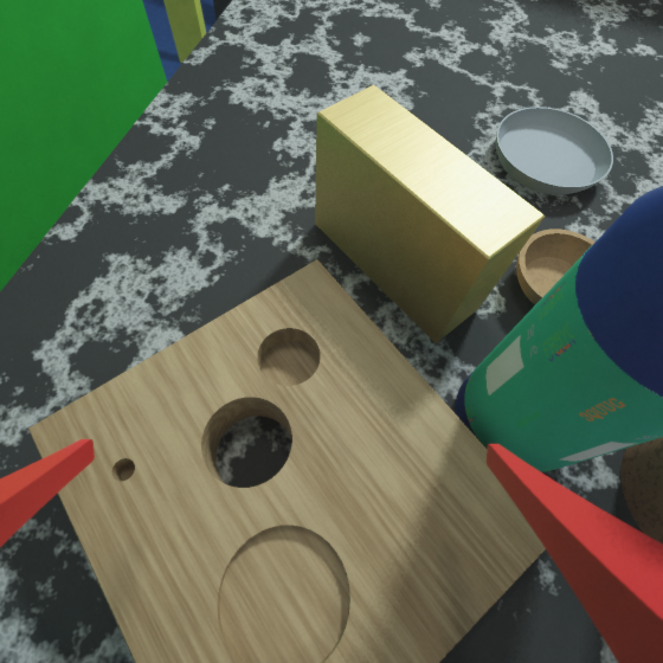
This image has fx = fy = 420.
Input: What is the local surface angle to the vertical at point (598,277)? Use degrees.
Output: 0
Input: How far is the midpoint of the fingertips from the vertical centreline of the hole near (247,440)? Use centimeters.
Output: 2.7
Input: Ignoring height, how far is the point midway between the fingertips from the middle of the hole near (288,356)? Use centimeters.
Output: 5.5
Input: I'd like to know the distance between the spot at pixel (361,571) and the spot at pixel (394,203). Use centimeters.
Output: 15.3
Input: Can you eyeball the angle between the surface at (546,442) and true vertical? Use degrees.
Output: 0
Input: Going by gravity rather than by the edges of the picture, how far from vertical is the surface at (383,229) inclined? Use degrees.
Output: 0
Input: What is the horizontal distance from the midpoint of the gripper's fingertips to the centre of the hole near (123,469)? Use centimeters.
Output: 7.0
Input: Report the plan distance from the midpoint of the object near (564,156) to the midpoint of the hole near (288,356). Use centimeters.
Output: 24.6
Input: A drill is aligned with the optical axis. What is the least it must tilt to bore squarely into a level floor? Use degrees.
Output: 27
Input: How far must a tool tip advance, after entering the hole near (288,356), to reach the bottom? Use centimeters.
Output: 1.4
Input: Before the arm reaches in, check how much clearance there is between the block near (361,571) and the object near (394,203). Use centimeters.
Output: 3.0
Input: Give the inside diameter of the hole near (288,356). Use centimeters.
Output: 2.9
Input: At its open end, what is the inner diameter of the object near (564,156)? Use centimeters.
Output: 7.8
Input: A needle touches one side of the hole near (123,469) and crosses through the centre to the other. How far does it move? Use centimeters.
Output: 0.9
